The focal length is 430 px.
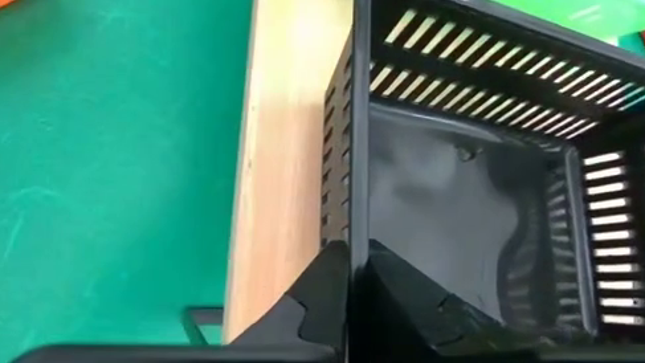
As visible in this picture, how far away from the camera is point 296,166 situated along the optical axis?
0.15 metres

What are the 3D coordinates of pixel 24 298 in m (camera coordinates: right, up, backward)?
(-0.170, -0.067, -0.236)

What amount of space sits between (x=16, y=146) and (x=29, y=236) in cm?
5.4

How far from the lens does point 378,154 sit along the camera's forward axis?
16.6 centimetres

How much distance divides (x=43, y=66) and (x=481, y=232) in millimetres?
266

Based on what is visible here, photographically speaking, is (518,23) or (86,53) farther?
(86,53)

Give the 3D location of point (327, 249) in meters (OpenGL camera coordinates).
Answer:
(0.001, -0.015, -0.097)

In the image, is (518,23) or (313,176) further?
(313,176)

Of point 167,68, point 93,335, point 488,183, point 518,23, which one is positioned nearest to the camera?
point 518,23

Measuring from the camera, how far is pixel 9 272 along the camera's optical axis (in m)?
0.23

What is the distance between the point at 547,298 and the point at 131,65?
271mm

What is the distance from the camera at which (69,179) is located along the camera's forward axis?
0.25 metres

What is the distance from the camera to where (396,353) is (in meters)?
0.07

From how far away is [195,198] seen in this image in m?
0.28

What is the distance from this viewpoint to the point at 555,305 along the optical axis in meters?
0.19

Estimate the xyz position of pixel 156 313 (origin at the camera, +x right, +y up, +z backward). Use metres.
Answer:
(-0.103, -0.082, -0.261)

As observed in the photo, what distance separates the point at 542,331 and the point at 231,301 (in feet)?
0.43

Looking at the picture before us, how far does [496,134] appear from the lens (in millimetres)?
190

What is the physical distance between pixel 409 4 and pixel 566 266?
140 mm

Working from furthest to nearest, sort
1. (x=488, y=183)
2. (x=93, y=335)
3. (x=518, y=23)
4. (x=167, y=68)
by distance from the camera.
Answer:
(x=167, y=68), (x=93, y=335), (x=488, y=183), (x=518, y=23)

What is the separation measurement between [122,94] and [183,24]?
66 mm

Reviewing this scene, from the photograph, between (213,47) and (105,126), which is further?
(213,47)

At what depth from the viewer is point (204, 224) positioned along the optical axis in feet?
0.92
